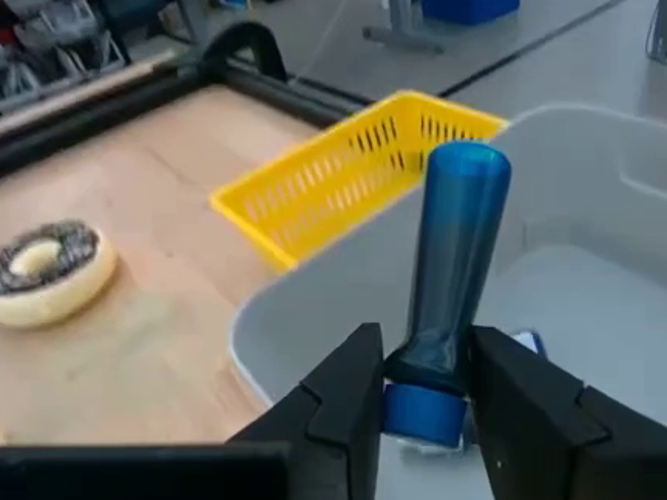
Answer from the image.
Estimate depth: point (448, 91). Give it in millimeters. I'd say 2263mm.
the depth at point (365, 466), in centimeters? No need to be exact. It's 7cm away.
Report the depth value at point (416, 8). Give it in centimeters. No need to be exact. It's roughly 305cm from the lens.
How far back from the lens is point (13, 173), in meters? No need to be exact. Roughly 0.50m from the viewpoint.
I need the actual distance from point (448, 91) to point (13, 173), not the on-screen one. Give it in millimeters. It comes to 2057mm.
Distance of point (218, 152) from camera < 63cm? Yes.
